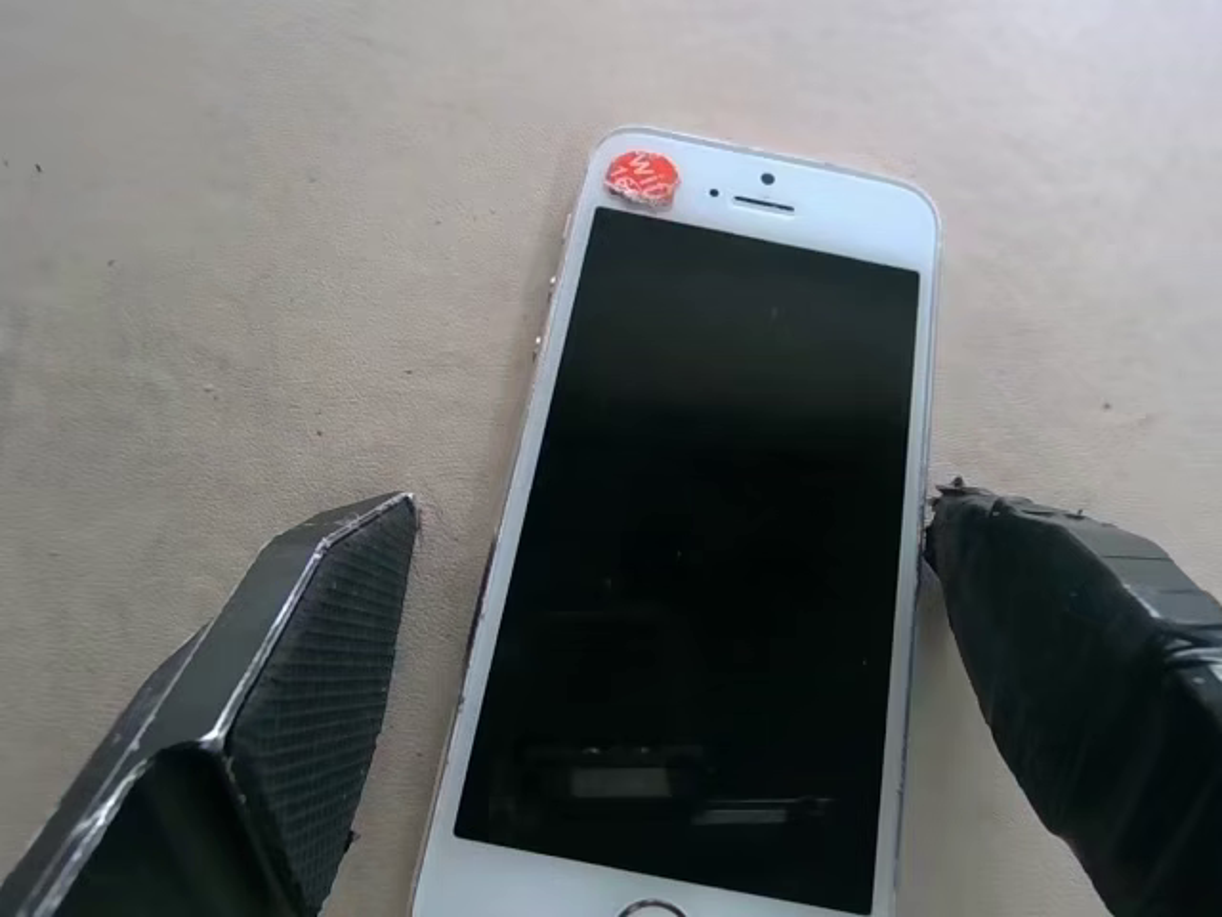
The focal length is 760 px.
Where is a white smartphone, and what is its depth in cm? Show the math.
Location: (716, 537)
Opposite edges: (501, 520), (916, 552)
Size in the image = √((916 - 501)² + (552 - 520)²) = 416 px
Real size ≈ 5.7 cm
Distance = focal length × real size / size in the image = 760 × 5.7 / 416 = 10.4 cm
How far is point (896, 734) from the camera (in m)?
0.095
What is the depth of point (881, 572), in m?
0.103
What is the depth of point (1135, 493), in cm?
11.4
